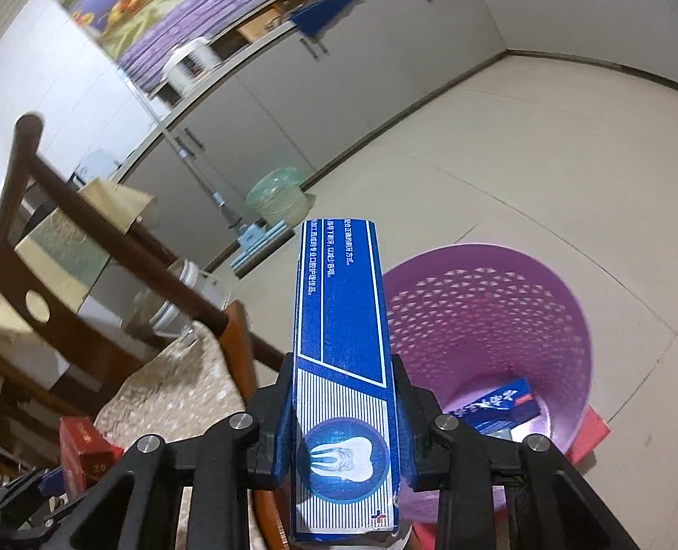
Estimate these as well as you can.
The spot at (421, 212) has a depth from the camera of 38.0 in.
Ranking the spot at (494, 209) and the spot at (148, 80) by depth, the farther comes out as the spot at (148, 80).
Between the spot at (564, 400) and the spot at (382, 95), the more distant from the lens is the spot at (382, 95).
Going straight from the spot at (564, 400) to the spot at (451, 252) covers 7.3 in.
